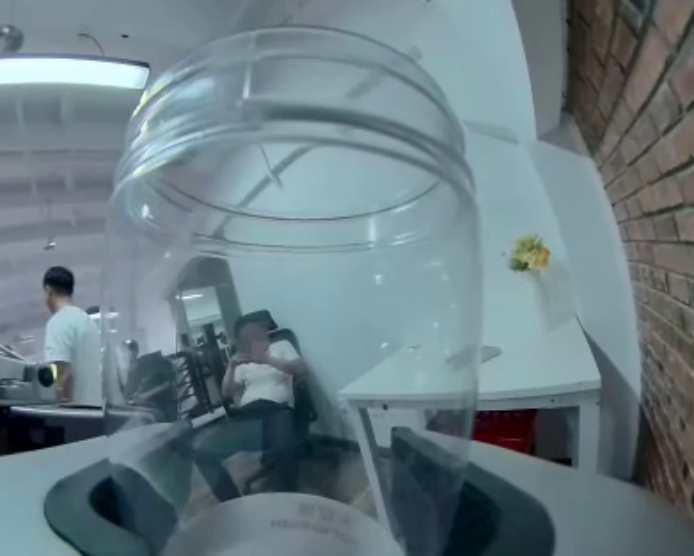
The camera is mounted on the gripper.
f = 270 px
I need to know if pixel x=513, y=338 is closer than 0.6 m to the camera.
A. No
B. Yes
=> A
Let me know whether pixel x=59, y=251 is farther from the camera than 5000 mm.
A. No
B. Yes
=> A
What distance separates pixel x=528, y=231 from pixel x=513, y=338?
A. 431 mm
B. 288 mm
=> A
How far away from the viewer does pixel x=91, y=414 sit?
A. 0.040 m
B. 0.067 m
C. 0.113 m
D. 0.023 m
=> C
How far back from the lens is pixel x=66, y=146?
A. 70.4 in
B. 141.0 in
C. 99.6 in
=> A
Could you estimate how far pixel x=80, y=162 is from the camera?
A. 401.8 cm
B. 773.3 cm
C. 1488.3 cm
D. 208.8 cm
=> D
